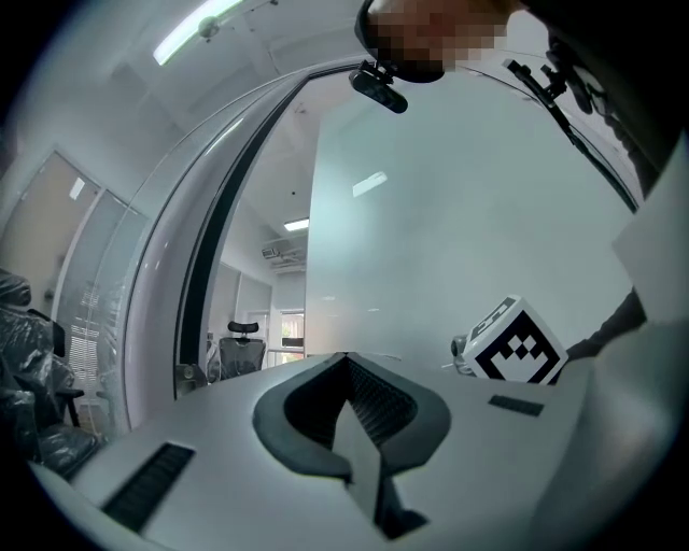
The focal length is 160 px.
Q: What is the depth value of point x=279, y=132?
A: 193 cm
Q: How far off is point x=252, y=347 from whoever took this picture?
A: 163 cm
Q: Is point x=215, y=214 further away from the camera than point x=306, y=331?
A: No
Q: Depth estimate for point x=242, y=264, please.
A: 344 cm
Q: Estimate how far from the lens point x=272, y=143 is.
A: 209 cm
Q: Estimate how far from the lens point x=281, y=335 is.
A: 445 cm
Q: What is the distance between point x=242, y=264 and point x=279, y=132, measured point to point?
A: 282 cm
